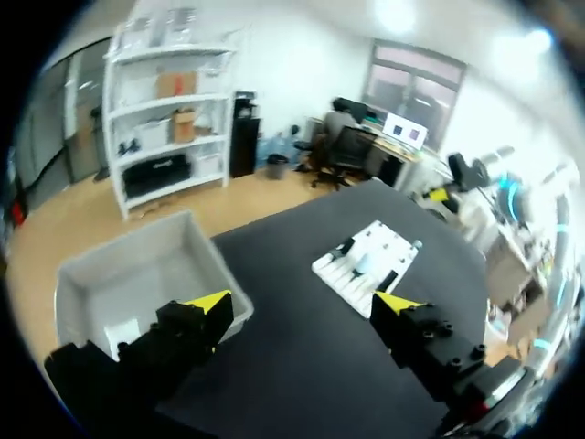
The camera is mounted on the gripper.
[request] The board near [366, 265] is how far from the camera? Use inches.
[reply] 13.8
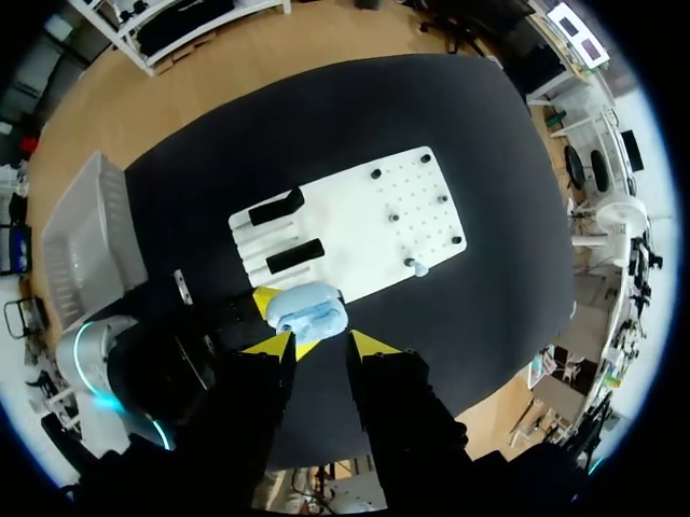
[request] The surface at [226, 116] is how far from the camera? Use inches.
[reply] 10.8
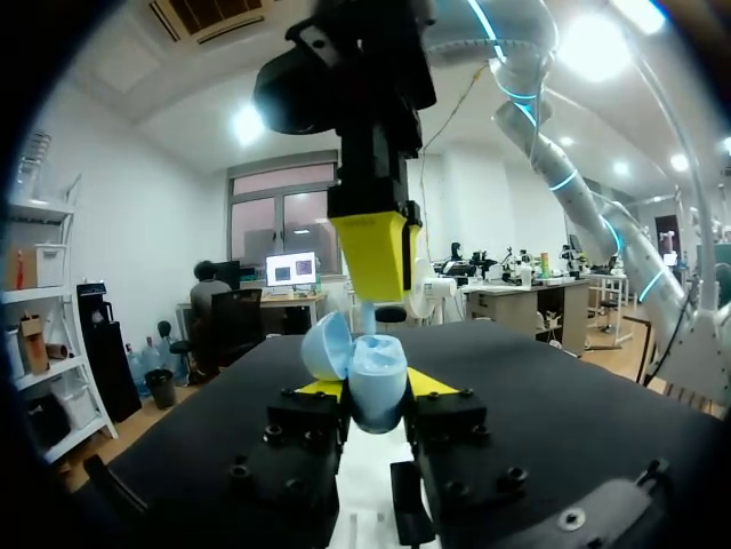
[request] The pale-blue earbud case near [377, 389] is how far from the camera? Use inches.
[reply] 3.6
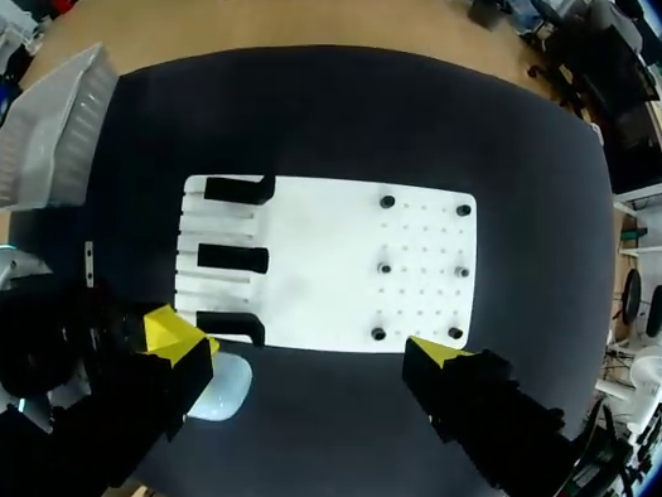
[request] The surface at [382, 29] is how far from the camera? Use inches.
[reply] 41.2
